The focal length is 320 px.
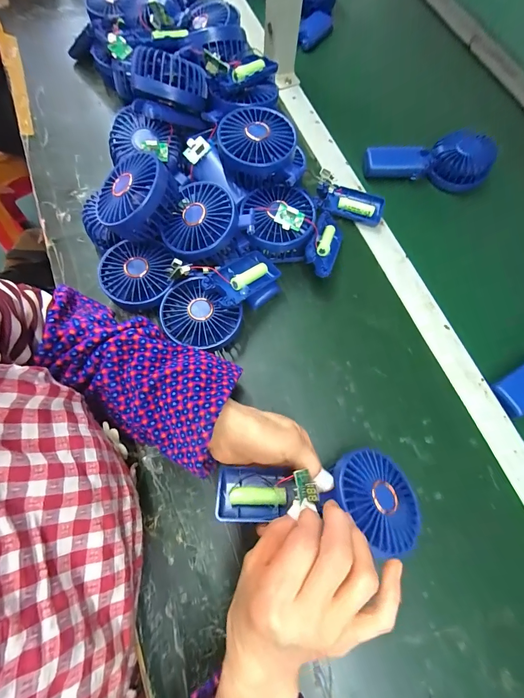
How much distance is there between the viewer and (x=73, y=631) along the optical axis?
173 mm

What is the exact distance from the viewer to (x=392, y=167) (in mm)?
468

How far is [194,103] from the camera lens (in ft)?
1.24

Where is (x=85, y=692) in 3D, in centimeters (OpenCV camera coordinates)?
(-9.6, 18.6, 17.1)

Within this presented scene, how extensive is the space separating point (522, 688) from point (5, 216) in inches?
48.60

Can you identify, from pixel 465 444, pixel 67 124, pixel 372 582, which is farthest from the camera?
pixel 67 124

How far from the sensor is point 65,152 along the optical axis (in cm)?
45.2

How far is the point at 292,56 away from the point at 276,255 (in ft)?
1.20

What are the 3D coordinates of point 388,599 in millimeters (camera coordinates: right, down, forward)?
(79, 157, 197)

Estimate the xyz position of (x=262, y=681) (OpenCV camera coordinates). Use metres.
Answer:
(0.000, 0.214, 0.203)

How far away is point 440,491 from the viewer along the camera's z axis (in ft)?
1.09

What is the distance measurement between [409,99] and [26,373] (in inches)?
35.73

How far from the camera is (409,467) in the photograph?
13.33 inches

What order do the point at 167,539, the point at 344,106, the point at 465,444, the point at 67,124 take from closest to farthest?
the point at 167,539
the point at 465,444
the point at 67,124
the point at 344,106

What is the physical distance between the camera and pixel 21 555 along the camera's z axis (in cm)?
16.6

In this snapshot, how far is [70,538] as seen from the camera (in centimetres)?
19.6

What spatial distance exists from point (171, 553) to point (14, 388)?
0.22m

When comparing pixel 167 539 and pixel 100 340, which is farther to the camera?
pixel 167 539

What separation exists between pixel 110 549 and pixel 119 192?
316 millimetres

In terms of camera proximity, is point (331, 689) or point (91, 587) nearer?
point (91, 587)

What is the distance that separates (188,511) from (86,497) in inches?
5.42

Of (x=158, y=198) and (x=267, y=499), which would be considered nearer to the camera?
(x=267, y=499)

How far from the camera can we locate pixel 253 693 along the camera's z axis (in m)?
0.20
